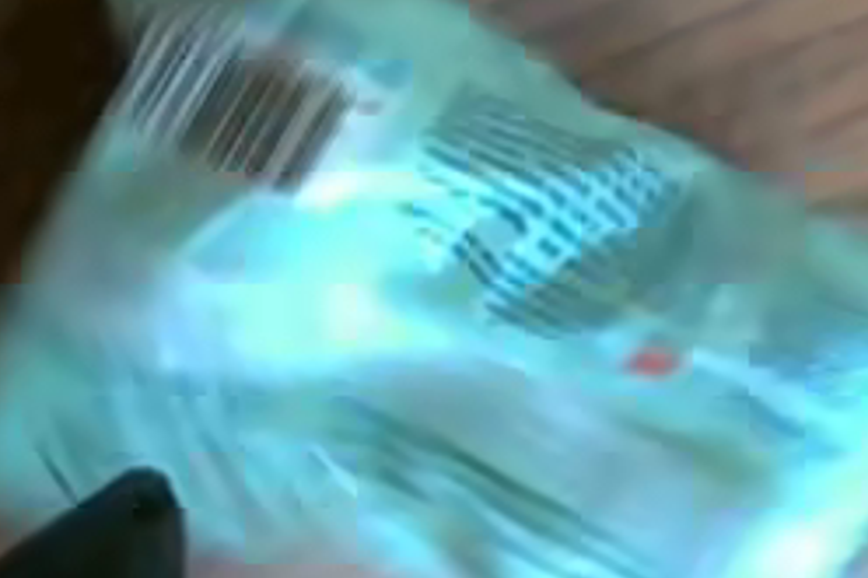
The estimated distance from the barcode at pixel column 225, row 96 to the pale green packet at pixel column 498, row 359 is 4.3 cm.
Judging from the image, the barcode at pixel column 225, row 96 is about 2.3 cm long.
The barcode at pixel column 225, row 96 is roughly 1.4 cm across.
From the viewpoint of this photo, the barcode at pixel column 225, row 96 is 11.5 cm away.
